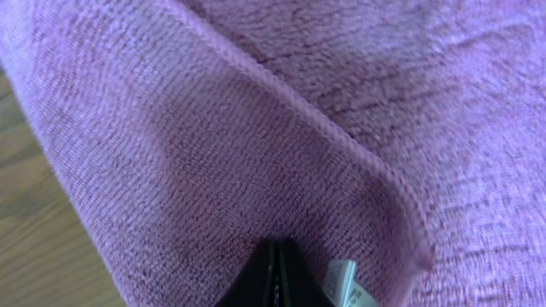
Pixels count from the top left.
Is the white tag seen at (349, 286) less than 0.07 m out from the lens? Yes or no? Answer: No.
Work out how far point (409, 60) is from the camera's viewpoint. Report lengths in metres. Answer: Around 0.088 m.
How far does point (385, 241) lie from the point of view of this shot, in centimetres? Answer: Around 9.1 cm.
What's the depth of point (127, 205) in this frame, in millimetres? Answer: Around 105 mm.
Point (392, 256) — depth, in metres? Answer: Around 0.091 m.
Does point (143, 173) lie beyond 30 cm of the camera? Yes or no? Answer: No.
